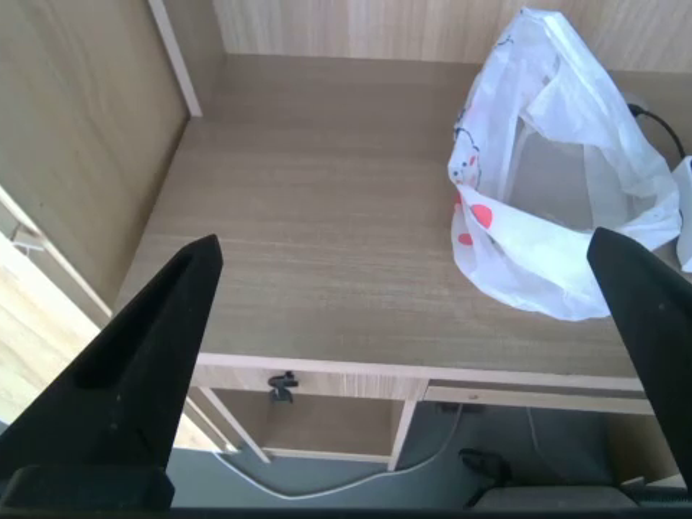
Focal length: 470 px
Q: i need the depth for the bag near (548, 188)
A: 21.5 in
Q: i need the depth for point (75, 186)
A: 17.1 in
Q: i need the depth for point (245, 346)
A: 17.3 in
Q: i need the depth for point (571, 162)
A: 22.3 in
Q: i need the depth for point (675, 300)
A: 3.6 in
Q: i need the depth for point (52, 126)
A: 15.7 in
